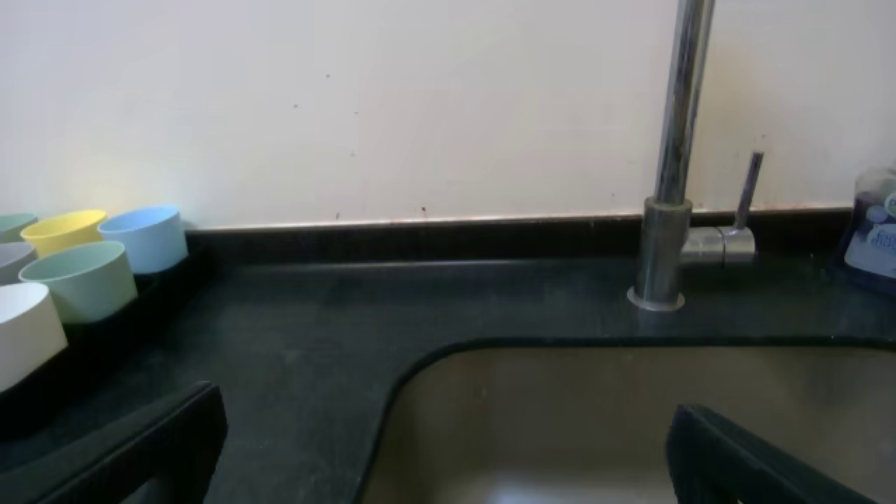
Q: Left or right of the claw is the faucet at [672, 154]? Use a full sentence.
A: The faucet at [672, 154] is positioned to the gripper's right.
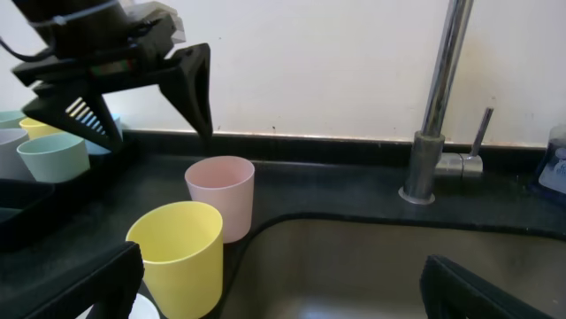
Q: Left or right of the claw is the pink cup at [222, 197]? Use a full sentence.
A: The pink cup at [222, 197] is positioned to the gripper's left.
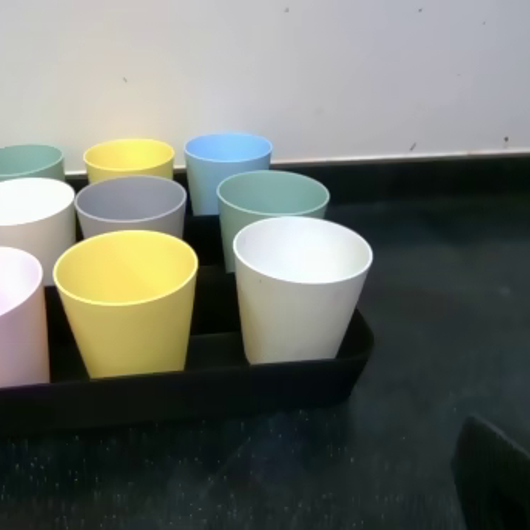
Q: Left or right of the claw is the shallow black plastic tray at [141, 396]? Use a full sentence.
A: The shallow black plastic tray at [141, 396] is positioned to the gripper's left.
